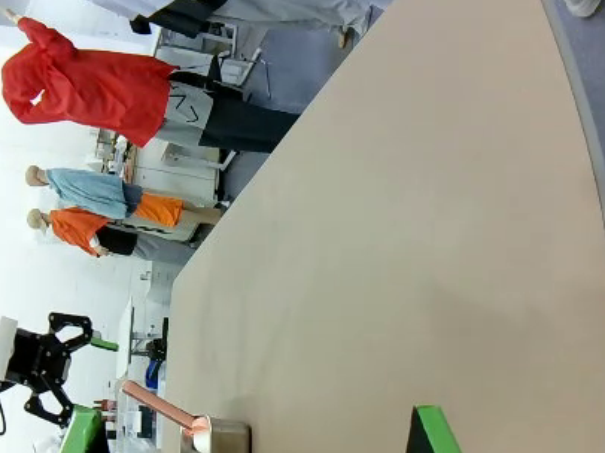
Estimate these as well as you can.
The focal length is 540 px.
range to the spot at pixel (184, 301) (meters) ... 1.15
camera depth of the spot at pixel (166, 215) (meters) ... 4.33
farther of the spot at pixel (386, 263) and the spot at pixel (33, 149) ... spot at pixel (33, 149)
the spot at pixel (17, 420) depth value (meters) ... 4.07
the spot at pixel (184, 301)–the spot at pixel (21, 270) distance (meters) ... 4.19
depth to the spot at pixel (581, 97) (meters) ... 0.27
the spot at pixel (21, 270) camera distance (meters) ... 4.60
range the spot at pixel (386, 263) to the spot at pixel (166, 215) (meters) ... 4.08
